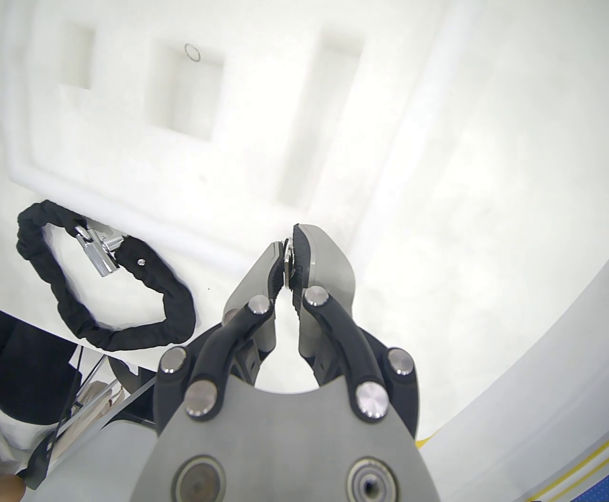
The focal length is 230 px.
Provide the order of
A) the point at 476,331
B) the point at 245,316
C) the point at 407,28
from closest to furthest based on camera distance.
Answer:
the point at 245,316, the point at 407,28, the point at 476,331

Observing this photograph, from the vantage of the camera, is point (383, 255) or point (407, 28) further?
point (383, 255)

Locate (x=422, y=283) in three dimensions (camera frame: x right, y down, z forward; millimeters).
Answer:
(137, 45, 241)

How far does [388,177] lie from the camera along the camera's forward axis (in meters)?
0.199

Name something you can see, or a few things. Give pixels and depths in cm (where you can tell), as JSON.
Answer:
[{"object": "key", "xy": [288, 259], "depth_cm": 11.7}, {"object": "chain lock", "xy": [180, 304]}, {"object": "thin wire ring", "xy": [192, 51]}]

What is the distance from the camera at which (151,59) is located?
0.155 metres

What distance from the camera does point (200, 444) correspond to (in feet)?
0.165

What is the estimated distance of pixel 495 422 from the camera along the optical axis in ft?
4.010

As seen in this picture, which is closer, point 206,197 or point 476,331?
point 206,197

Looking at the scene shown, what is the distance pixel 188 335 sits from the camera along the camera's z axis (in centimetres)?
26.5

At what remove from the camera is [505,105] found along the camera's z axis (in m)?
0.167

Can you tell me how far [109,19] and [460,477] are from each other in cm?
271.2

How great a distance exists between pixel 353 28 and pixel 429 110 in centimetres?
8.3

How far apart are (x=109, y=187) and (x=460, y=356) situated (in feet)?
1.435

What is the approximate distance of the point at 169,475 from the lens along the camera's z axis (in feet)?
0.147

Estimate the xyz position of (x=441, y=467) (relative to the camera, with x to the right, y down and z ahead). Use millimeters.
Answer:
(1034, 1597, 1441)

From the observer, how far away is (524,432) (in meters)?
1.249

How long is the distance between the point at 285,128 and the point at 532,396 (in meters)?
1.913
